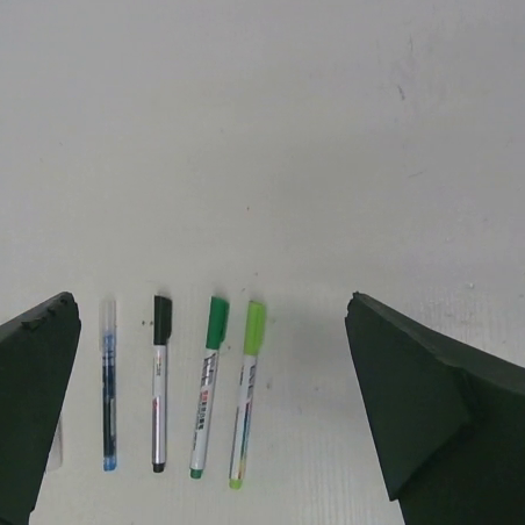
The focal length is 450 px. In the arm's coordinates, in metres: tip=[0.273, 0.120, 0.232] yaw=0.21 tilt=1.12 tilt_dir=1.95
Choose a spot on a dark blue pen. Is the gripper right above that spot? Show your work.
Dark blue pen: at (109, 397)
Where the gripper would land: (308, 327)
Offset right in the picture ≈ -0.169 m
Offset up in the picture ≈ -0.057 m
Picture right, in the arm's axes = (cos(yaw), sin(yaw)) = (cos(0.21), sin(0.21)) = (0.978, 0.208)
Picture up, in the arm's axes = (-sin(yaw), cos(yaw)) = (-0.208, 0.978)
Move = offset right · picture right + offset up · picture up = -0.169 · (0.978, 0.208) + (-0.057) · (-0.208, 0.978) = (-0.153, -0.091) m
Target = tip + move = (0.273, 0.120) + (-0.153, -0.091) = (0.120, 0.029) m
Length of the move = √((-0.153)² + (-0.091)²) = 0.178 m
Lined up (within 0.02 m)? 0.178 ≥ 0.02, so no
